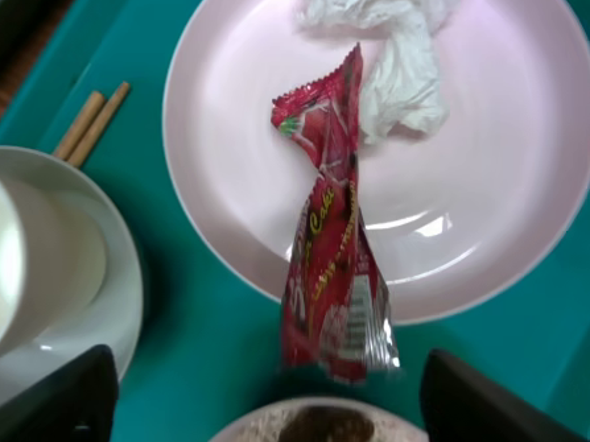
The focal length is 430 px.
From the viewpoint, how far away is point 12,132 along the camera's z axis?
20.9 cm

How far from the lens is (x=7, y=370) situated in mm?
189

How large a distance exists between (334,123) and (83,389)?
0.418 feet

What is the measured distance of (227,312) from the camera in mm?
205

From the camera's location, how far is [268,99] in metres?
0.208

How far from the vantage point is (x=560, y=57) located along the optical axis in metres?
0.186

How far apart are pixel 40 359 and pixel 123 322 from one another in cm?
4.5

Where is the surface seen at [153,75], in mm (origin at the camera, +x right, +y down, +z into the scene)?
(-75, -77, 219)

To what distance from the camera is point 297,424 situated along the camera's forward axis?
169mm

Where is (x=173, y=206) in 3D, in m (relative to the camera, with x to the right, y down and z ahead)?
(-0.061, -0.007, 0.212)

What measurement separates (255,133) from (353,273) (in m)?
0.092

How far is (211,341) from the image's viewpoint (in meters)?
0.204

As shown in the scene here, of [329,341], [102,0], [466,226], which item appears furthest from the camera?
[102,0]

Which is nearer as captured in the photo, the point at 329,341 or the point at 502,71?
the point at 329,341

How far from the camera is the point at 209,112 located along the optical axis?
0.204 metres

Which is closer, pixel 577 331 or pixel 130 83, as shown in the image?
pixel 577 331

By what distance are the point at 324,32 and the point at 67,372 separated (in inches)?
7.28

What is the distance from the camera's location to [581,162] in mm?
179

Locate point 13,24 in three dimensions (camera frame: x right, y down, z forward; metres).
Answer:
(-0.148, -0.103, 0.212)

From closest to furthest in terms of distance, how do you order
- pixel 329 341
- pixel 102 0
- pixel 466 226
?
pixel 329 341, pixel 466 226, pixel 102 0

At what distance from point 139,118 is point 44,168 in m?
0.066

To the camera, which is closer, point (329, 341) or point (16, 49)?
point (329, 341)

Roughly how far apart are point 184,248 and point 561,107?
179mm
